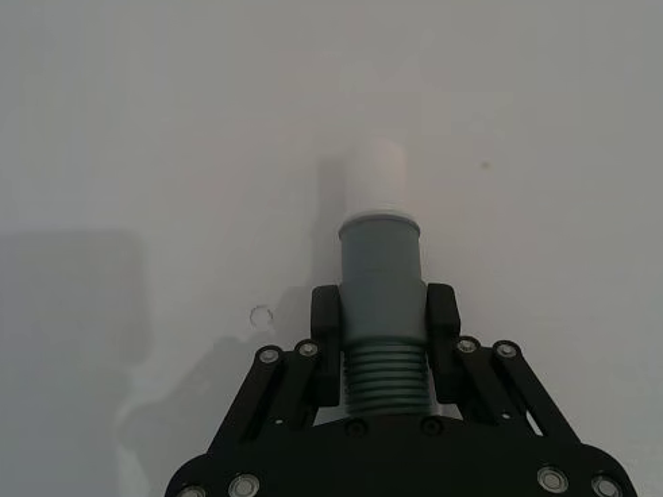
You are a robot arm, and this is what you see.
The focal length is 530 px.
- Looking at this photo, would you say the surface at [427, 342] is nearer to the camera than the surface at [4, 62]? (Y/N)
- Y
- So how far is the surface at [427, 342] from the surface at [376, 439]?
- 5.2 cm
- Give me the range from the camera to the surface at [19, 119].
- 21.6 cm
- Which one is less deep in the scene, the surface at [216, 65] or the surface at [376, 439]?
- the surface at [376, 439]
